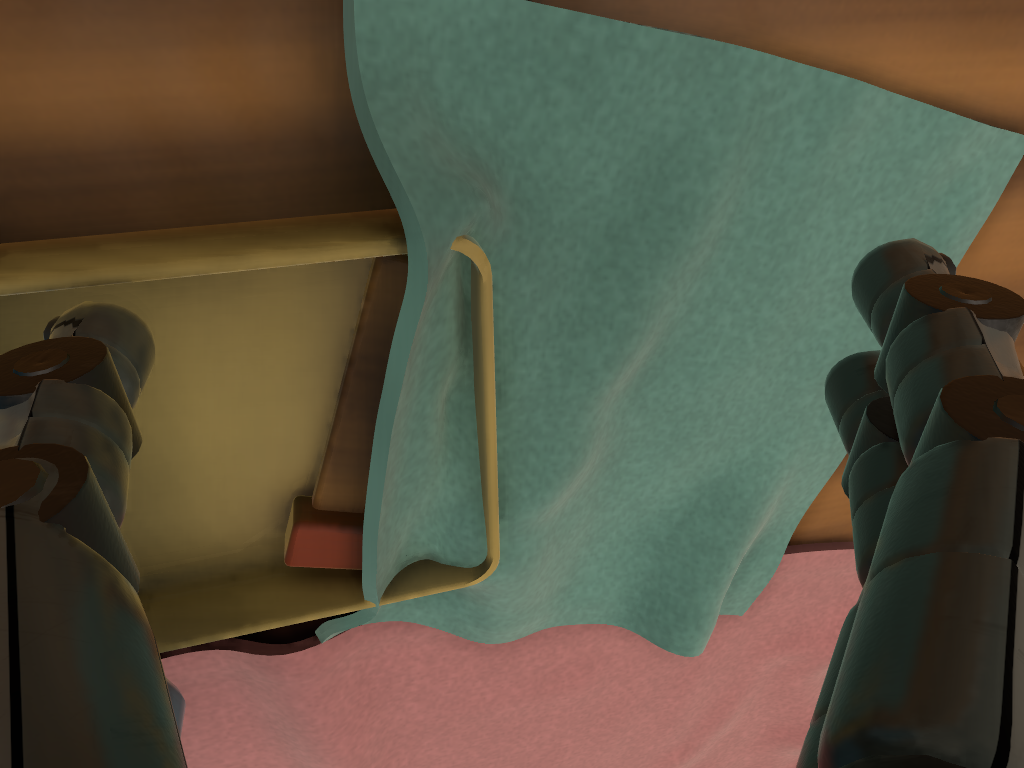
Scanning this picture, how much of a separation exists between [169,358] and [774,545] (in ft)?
0.74

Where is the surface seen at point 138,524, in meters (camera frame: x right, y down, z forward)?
(-0.106, 0.040, 0.185)

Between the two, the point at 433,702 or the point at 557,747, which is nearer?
the point at 433,702

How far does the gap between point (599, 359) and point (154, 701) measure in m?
0.14

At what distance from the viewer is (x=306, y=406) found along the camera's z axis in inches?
7.07

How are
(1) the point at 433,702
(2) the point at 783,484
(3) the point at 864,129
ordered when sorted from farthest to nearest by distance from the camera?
(1) the point at 433,702, (2) the point at 783,484, (3) the point at 864,129

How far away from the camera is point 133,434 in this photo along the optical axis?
0.11 metres

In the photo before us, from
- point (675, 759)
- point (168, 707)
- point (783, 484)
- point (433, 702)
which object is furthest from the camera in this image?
point (675, 759)

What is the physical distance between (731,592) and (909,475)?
215 millimetres

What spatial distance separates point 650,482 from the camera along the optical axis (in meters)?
0.23

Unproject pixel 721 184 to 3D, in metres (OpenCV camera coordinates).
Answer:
(0.055, -0.052, 0.172)

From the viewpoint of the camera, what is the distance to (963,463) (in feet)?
0.21

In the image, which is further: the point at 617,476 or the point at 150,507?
the point at 617,476

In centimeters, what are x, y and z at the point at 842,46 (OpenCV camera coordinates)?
(8.5, -8.7, 16.9)

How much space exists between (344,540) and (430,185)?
10.7 cm

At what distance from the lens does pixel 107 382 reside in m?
0.10

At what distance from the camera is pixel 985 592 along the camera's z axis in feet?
0.16

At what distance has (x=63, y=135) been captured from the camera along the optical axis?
5.33 inches

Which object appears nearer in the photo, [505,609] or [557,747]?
[505,609]

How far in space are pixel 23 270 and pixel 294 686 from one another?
159mm

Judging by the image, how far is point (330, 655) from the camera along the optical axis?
222 mm

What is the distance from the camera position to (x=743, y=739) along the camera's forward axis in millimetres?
353

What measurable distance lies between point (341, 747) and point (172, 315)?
0.587ft
